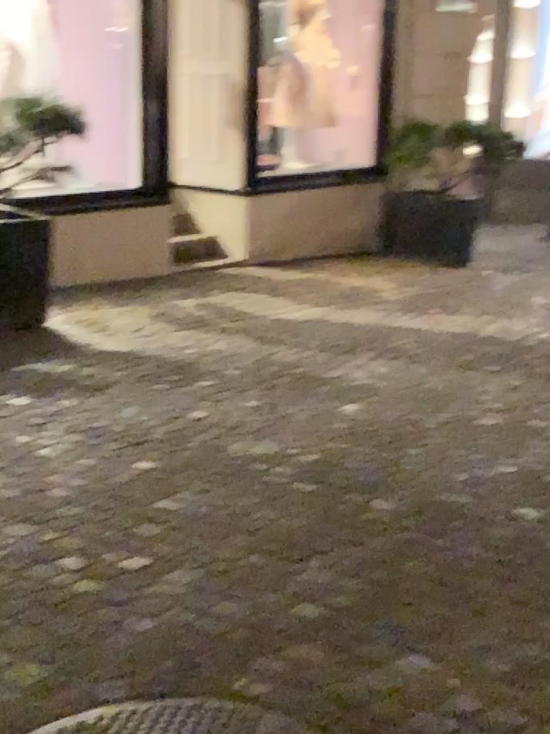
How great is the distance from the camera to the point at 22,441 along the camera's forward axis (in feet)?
14.3

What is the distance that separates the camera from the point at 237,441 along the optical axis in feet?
14.4

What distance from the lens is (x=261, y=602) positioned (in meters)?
3.07

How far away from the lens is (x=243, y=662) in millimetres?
2742

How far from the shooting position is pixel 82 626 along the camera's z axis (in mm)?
2932

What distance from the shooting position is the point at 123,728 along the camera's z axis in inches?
96.9

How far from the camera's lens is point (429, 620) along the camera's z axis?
2.96 m

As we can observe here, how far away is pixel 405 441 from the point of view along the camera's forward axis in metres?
4.40

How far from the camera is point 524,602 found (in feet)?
10.1
